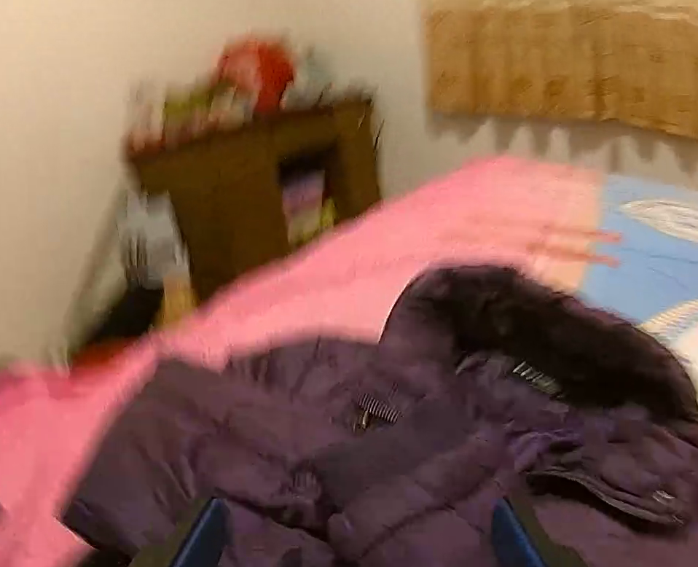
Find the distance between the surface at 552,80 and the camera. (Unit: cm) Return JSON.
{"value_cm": 165.5}
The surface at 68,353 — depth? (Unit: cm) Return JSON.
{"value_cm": 153.5}
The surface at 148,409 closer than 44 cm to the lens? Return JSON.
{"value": true}
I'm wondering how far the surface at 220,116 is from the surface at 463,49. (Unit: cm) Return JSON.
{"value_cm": 111.0}
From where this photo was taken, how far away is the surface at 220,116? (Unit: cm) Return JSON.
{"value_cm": 154.5}
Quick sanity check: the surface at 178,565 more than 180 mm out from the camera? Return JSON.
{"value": false}
